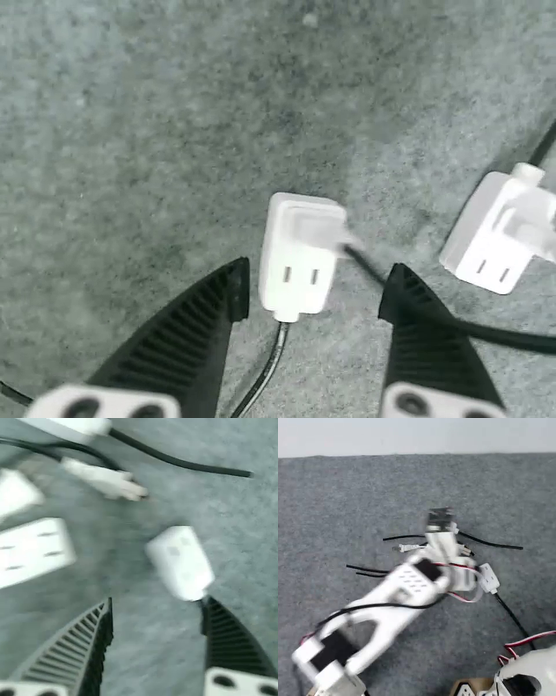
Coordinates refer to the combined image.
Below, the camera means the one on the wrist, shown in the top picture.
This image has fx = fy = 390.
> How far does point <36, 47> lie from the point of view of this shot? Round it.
0.15 m
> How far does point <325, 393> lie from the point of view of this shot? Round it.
0.21 m
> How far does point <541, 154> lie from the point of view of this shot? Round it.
0.18 m
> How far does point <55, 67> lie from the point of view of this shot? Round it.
0.16 m
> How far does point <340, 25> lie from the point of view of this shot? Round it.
0.16 m
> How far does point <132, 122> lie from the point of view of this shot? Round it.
0.16 m
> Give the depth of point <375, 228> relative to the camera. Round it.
0.19 m
